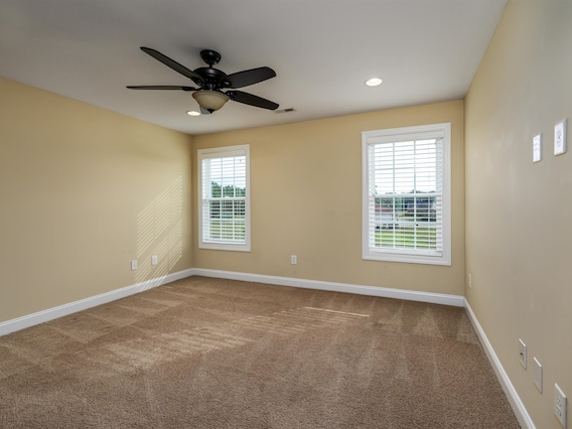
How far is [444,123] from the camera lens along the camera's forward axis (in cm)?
378

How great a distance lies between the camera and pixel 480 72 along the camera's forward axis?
2.75m

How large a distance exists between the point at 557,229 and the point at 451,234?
8.70 ft

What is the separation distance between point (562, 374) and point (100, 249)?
4287 mm

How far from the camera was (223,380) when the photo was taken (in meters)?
2.11

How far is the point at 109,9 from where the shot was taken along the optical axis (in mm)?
1901

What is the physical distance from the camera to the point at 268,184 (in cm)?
477

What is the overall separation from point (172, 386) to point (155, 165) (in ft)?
11.2

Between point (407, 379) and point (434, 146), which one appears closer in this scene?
point (407, 379)

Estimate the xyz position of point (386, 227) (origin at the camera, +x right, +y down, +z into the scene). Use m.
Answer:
(1.33, 0.17, 4.11)

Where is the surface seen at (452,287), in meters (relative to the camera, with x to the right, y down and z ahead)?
(2.02, 0.89, 3.79)

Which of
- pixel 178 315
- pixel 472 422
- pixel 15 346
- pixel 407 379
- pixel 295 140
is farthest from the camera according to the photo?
pixel 295 140

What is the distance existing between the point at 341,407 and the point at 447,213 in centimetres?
279

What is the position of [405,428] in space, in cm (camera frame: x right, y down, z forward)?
(64, 116, 167)

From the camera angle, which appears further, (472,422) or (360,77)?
(360,77)

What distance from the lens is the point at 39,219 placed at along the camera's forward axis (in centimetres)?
313

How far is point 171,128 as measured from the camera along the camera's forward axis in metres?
4.81

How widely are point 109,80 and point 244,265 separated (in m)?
3.15

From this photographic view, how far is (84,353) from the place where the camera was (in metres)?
2.46

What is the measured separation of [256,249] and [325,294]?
1337 mm

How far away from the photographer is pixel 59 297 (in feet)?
10.9

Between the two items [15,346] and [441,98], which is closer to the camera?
[15,346]

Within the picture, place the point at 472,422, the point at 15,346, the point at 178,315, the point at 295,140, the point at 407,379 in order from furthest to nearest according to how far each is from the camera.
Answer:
the point at 295,140 > the point at 178,315 > the point at 15,346 > the point at 407,379 > the point at 472,422
